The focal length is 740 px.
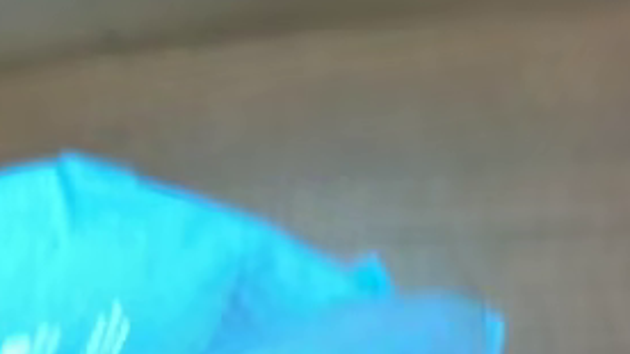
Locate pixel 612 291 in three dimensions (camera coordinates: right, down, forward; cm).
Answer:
(18.5, 7.1, 49.8)

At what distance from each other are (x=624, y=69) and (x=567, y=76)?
0.039m

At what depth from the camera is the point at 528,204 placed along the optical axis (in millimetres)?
520

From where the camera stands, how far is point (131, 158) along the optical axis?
540mm

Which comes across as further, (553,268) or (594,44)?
(594,44)

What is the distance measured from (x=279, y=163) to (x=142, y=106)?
4.57 inches

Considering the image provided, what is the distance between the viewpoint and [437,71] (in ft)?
1.828

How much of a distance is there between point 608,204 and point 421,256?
0.418 ft

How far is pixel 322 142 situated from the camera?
1.771ft

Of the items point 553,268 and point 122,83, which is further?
point 122,83

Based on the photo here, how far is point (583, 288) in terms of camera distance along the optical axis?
49.9cm

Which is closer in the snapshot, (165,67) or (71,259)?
(71,259)

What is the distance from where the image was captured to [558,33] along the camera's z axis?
0.565m

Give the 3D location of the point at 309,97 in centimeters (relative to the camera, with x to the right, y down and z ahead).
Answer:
(-0.6, -6.0, 55.4)

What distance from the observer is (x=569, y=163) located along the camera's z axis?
52.9 cm

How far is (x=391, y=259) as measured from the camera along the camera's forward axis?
20.04 inches

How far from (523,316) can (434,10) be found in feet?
0.751

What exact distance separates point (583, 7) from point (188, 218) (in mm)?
330

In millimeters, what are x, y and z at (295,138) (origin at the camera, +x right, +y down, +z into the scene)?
(-15, -28, 542)

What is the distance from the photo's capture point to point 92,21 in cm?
53.2

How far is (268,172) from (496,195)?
15.6 cm
